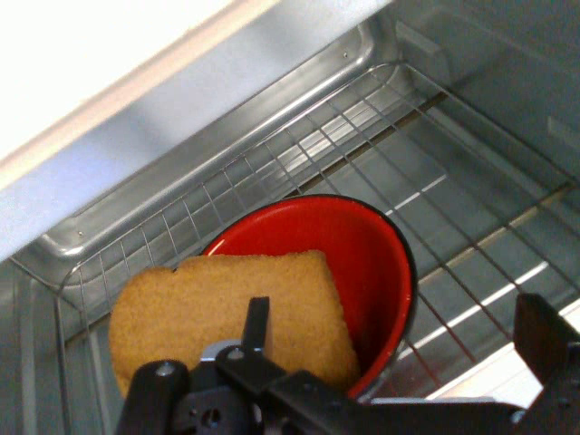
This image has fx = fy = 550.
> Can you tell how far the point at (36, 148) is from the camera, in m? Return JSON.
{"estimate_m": 0.133}
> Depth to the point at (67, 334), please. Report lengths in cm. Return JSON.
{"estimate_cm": 46.9}
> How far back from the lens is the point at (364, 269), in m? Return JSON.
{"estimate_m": 0.327}
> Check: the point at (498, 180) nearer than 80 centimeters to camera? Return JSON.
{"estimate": true}
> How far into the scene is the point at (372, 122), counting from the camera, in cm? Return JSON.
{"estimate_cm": 48.0}
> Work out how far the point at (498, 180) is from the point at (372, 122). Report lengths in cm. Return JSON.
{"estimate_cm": 12.7}
